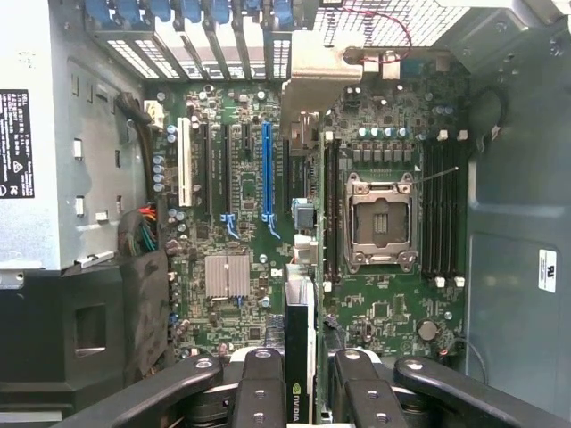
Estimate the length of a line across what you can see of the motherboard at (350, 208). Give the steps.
True span ≈ 30.7 cm
Edge pixels: (166, 214), (465, 205)
Apparent span = √((465 - 166)² + (214 - 205)²) = 299 px
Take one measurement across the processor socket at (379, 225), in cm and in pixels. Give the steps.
True span ≈ 8.3 cm
Edge pixels: (379, 181), (380, 263)
Apparent span = √((380 - 379)² + (263 - 181)²) = 82 px
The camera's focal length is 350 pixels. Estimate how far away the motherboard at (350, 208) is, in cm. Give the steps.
Distance = focal length · true span / apparent span = 350 · 30.7 / 299 = 35.9 cm
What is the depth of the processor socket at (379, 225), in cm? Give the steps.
Distance = focal length · true span / apparent span = 350 · 8.3 / 82 = 35.4 cm
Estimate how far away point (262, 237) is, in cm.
36.1
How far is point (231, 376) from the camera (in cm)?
10.0
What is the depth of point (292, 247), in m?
0.362
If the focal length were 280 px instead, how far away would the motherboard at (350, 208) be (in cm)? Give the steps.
Distance = focal length · true span / apparent span = 280 · 30.7 / 299 = 28.7 cm
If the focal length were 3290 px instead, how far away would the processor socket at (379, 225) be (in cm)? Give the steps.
Distance = focal length · true span / apparent span = 3290 · 8.3 / 82 = 333.0 cm
